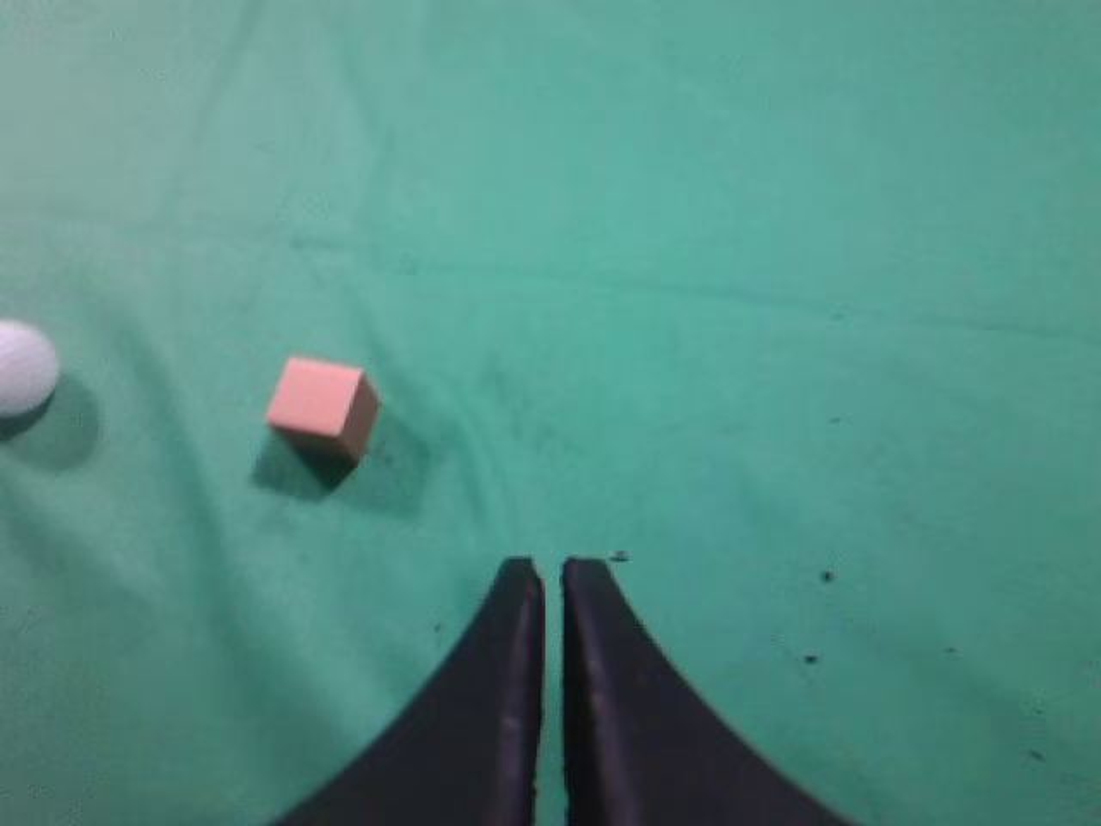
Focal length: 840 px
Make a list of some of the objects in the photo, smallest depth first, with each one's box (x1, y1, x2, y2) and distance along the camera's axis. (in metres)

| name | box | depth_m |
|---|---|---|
| pink cube | [267, 356, 380, 463] | 0.328 |
| white ball | [0, 320, 60, 418] | 0.348 |

